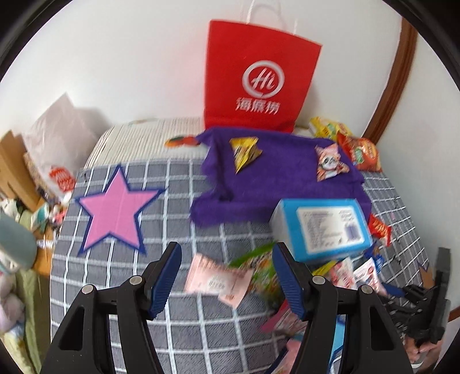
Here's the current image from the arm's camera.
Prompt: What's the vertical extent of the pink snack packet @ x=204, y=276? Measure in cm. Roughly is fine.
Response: About 2 centimetres

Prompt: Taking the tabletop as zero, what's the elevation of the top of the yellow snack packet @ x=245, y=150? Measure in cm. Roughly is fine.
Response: About 6 centimetres

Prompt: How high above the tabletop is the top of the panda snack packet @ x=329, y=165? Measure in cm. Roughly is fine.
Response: About 5 centimetres

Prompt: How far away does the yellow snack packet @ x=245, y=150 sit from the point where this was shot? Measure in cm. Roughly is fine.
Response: About 31 centimetres

